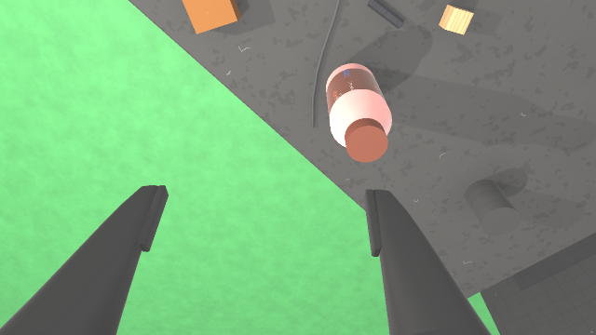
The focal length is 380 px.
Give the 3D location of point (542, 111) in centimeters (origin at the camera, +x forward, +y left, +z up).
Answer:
(37.9, -24.6, 5.7)

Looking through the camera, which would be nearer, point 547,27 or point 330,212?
point 547,27

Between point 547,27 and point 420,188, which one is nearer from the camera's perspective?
point 547,27

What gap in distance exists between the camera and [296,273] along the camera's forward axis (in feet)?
5.415

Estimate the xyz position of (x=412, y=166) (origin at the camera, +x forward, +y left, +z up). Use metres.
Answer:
(0.416, -0.126, 0.002)

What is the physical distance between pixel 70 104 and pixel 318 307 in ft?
4.331

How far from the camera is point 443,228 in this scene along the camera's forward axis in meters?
0.462

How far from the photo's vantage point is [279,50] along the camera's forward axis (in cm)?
35.2

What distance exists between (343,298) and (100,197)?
44.09 inches

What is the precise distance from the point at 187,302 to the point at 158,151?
0.819m

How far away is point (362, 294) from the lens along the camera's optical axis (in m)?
1.716

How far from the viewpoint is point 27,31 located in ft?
3.695

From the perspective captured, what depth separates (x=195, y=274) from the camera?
1.669 metres

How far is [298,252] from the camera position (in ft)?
5.200

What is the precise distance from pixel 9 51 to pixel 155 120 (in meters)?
0.467

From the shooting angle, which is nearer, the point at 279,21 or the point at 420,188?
the point at 279,21

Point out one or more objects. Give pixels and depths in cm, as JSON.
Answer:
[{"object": "cube", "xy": [455, 20], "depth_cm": 31.8}, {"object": "block", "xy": [211, 13], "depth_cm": 31.7}, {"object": "bottle", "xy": [358, 112], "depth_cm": 28.1}]

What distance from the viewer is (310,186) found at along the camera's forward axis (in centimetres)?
140.5
